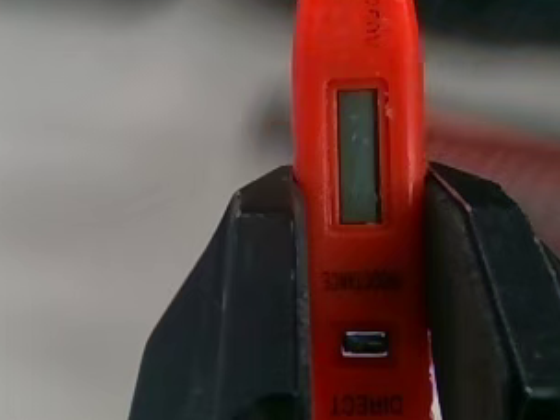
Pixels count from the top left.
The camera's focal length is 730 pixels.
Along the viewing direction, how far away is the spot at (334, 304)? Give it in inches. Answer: 3.6
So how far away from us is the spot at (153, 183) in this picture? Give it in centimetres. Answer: 18.8
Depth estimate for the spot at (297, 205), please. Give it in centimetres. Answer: 8.7
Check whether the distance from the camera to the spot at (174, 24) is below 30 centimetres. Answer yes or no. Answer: yes
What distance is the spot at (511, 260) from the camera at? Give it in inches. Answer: 2.8
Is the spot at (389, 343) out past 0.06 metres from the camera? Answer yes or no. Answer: yes
